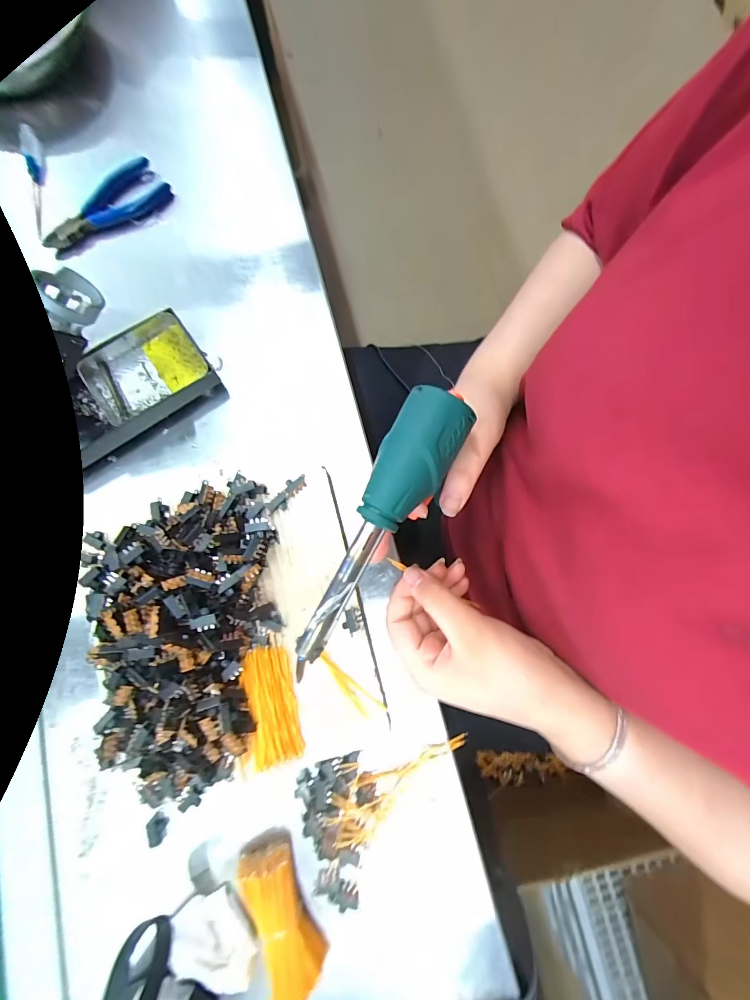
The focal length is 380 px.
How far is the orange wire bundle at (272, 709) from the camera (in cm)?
27.0
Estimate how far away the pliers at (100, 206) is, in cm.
36.6
